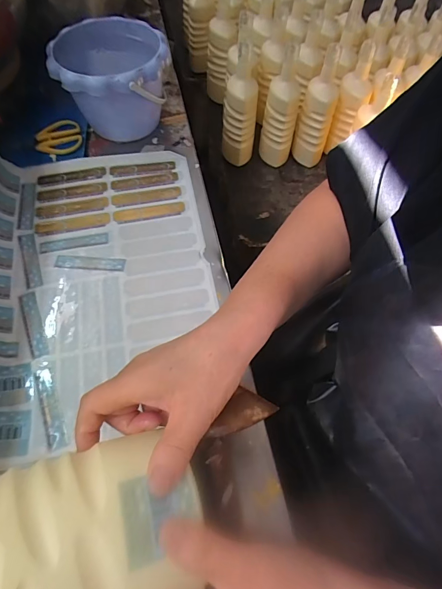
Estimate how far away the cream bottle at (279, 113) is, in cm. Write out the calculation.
Endpoints: (294, 45), (272, 167)
Real size ~ 27.7 cm
Size in the image = sqrt((294 - 272)**2 + (167 - 45)**2) = 124 px
Focal length ~ 370 px
Distance from the camera = focal length * real size / size in the image = 370 * 27.7 / 124 = 82.7 cm
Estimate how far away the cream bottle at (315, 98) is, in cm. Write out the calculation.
Endpoints: (336, 43), (301, 165)
Real size ~ 28.7 cm
Size in the image = sqrt((336 - 301)**2 + (165 - 43)**2) = 127 px
Distance from the camera = focal length * real size / size in the image = 370 * 28.7 / 127 = 83.6 cm
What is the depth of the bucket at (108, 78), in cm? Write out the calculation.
Endpoints: (114, 16), (114, 142)
Real size ~ 18.1 cm
Size in the image = 142 - 16 = 126 px
Distance from the camera = focal length * real size / size in the image = 370 * 18.1 / 126 = 53.2 cm
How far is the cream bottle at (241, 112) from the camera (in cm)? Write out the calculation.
Endpoints: (245, 42), (235, 166)
Real size ~ 27.8 cm
Size in the image = sqrt((245 - 235)**2 + (166 - 42)**2) = 124 px
Distance from the camera = focal length * real size / size in the image = 370 * 27.8 / 124 = 83.0 cm
